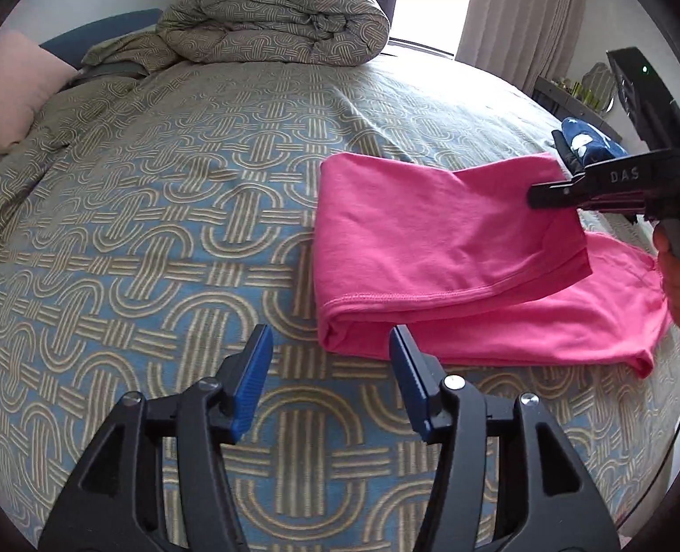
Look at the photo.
If I'm looking through this camera, how far away is pixel [236, 280]?

17.6 centimeters.

Where along the depth axis is pixel [321, 115], counting from the camera?

35.0 centimeters.

Would pixel [293, 61] be farther from the viewpoint than pixel [400, 337]? Return a boolean.

True

Am I right that pixel [494, 72] is closer to the camera than pixel [223, 257], or not? Return a boolean.

False

Estimate how far pixel [321, 115] lies from pixel [293, 61] in the physical scene.

38.3 centimeters.

Compute the depth of pixel [487, 295] in camera coordinates.

15.5 centimeters.

